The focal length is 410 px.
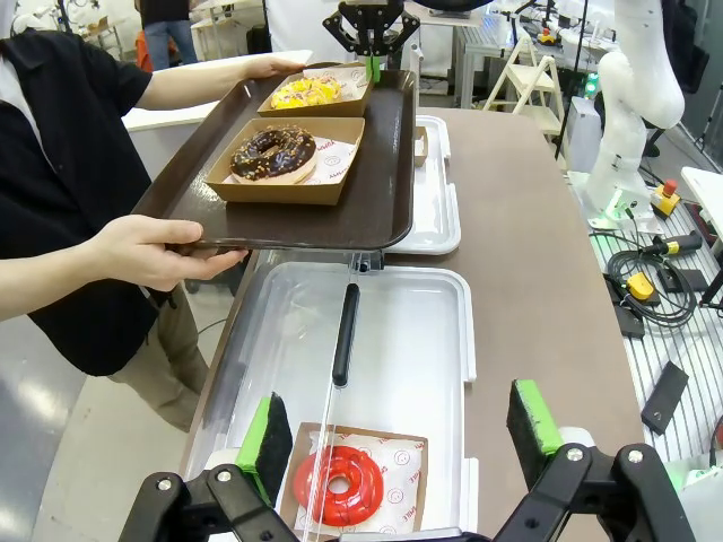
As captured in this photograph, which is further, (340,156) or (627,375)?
(627,375)

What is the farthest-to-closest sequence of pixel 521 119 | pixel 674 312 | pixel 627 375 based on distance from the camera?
pixel 521 119 > pixel 674 312 > pixel 627 375

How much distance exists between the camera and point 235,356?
1.668 feet

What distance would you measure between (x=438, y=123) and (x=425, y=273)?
0.46 meters

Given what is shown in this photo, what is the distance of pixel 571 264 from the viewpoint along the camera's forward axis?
0.62 meters

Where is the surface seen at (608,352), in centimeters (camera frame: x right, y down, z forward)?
(35.8, 11.0, 51.0)

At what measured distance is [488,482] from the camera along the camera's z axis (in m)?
0.41

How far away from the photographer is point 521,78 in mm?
1691

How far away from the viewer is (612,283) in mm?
753

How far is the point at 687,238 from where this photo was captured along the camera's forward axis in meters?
0.80

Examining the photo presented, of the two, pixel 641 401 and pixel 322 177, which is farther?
pixel 641 401

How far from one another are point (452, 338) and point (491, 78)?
2595 mm

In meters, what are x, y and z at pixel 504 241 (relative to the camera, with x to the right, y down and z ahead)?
(0.244, -0.060, 0.666)

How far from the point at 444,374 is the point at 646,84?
71.3 cm

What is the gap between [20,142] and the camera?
0.37 meters

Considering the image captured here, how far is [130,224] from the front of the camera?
0.35 metres

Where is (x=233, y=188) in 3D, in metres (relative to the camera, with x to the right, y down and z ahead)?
(-0.132, -0.092, 0.407)

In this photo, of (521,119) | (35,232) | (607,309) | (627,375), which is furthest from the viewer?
(521,119)

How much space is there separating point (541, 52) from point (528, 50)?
0.378ft

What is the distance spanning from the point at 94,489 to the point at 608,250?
1819mm

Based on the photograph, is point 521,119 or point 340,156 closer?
point 340,156

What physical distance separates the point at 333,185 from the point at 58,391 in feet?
5.82

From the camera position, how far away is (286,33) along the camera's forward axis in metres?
2.57
